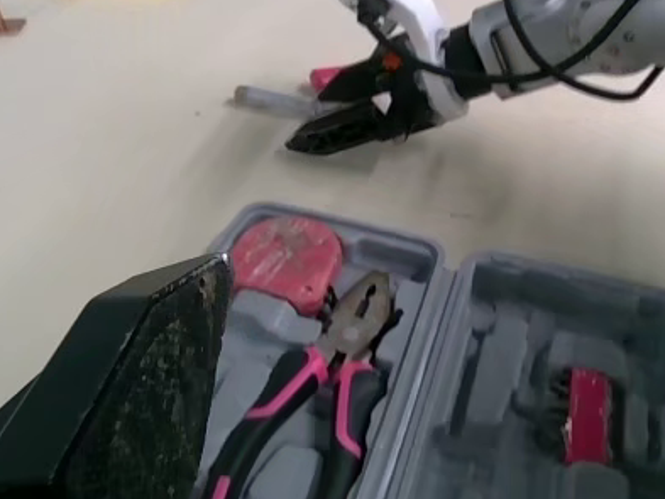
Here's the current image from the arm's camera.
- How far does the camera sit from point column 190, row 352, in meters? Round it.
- Approximately 0.09 m.
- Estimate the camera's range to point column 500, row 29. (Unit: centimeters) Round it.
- That's 37 cm.
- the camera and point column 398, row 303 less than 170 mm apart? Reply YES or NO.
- NO
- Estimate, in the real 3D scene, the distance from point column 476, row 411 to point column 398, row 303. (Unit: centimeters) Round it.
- Just about 6 cm.
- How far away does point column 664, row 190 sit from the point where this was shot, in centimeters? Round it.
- The depth is 40 cm.
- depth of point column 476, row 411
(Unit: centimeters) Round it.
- 28 cm, roughly.
